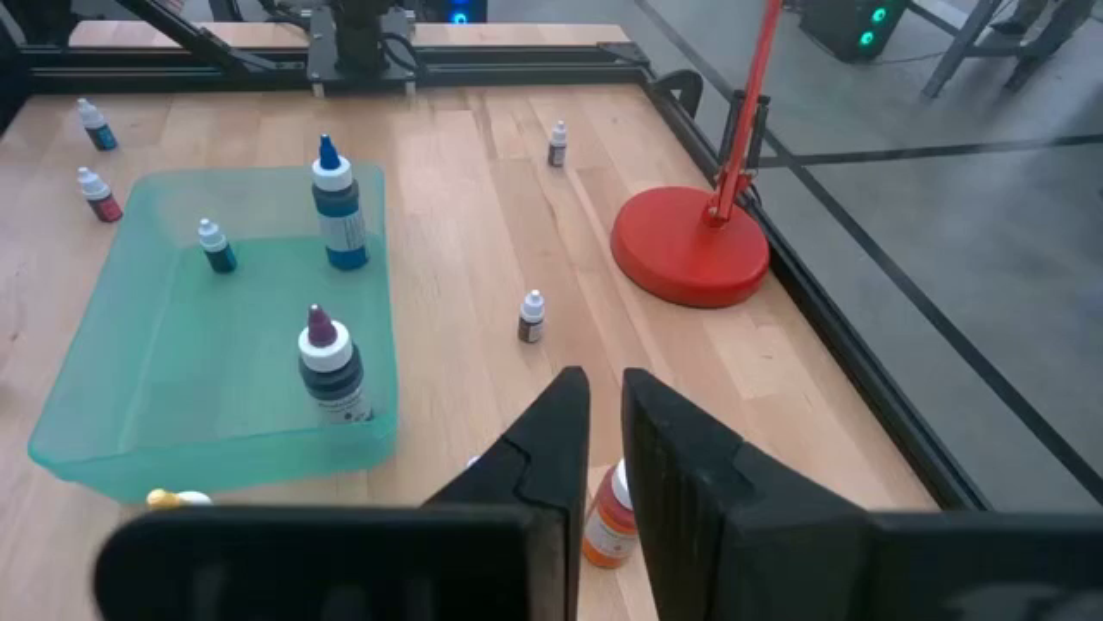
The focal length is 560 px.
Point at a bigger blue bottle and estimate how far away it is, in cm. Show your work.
Position in the image: (335, 188)
Endpoints: (316, 206), (357, 199)
Size in the image = sqrt((357 - 316)^2 + (206 - 199)^2) = 42 px
Physical size: about 3.1 cm
Distance = focal length * physical size / size in the image = 560 * 3.1 / 42 = 41.3 cm
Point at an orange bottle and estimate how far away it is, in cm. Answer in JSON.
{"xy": [610, 535], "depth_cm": 31.1}
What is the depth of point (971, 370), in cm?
178.9
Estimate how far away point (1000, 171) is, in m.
2.688
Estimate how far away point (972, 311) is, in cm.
198.0
